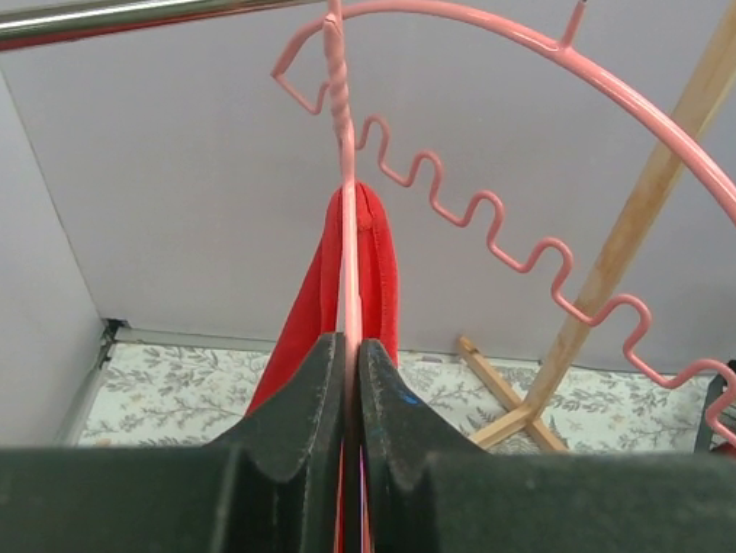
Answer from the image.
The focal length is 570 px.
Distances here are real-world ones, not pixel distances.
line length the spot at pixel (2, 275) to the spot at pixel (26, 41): 0.50 meters.
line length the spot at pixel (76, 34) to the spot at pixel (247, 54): 0.39 meters.
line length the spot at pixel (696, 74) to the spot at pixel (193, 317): 0.63 meters.
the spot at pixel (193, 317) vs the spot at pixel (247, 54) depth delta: 0.25 meters.
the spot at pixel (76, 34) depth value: 0.16 meters.
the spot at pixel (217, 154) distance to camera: 0.60 meters.
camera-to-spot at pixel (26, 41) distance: 0.15 meters.
